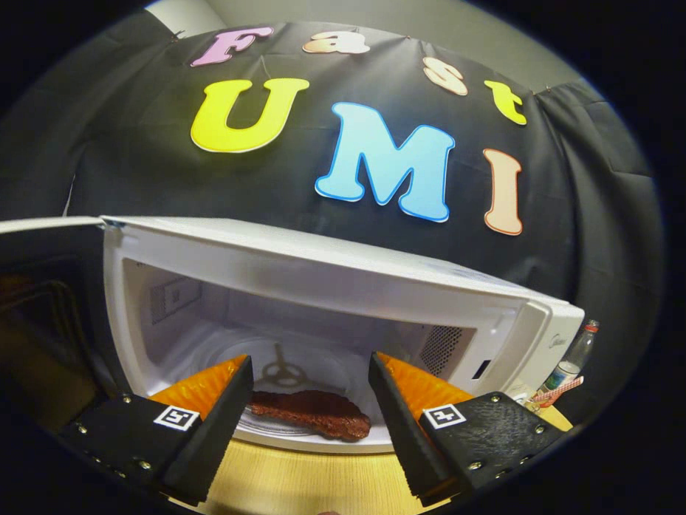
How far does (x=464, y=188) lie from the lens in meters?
0.563

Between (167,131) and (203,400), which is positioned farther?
(167,131)

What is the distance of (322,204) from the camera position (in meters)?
0.537

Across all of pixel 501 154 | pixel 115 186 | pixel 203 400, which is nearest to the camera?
pixel 203 400

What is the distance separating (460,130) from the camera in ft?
1.821

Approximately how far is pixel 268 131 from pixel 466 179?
53.2cm

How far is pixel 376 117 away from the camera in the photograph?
1.743 ft

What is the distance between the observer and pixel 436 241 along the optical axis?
56.7 centimetres

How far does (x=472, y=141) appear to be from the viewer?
559 mm

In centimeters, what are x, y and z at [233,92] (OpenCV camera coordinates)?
(-29.0, -55.2, 48.3)

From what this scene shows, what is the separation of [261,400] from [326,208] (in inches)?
17.90

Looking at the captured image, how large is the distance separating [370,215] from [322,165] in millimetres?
174

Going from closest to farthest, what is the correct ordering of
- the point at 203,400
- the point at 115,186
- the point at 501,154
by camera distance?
the point at 203,400 → the point at 115,186 → the point at 501,154

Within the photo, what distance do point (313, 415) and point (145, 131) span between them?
33.60 inches

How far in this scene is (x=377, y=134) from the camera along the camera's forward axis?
21.05 inches

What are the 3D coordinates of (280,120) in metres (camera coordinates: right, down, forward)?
(-0.147, -0.402, 0.509)

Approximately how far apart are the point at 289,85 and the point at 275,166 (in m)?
0.316

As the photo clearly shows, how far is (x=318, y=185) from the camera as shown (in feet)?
1.746

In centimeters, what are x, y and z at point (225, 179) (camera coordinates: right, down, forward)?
(-27.5, -22.0, 50.3)

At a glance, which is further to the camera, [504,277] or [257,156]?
[504,277]

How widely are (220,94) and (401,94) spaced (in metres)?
0.523

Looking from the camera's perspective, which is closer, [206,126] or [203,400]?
[203,400]

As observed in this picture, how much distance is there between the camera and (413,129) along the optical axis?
543 mm
